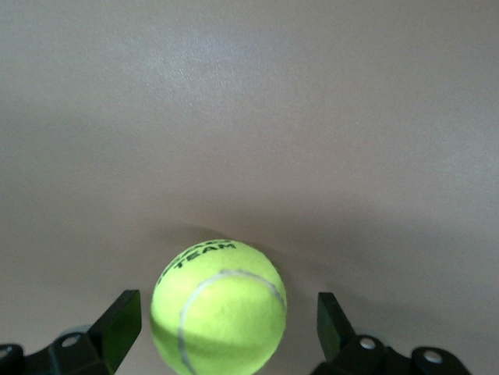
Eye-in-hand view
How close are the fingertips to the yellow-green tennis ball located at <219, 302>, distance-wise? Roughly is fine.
Approx. 3 cm.
